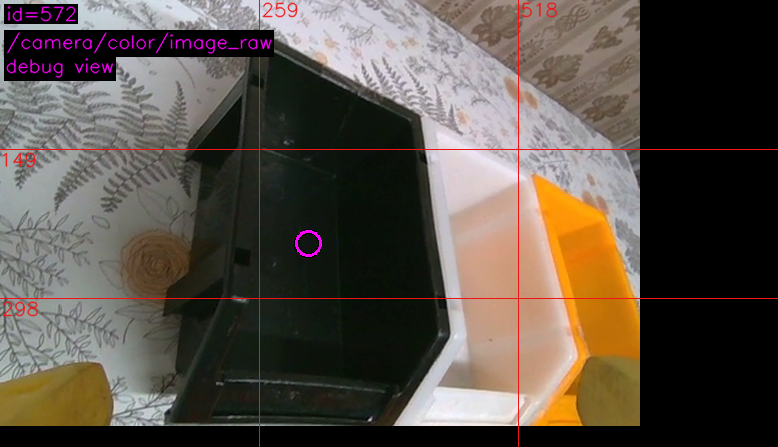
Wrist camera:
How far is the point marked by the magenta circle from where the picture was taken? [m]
0.30 metres.
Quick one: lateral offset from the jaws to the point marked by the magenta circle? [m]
0.02 metres to the left.
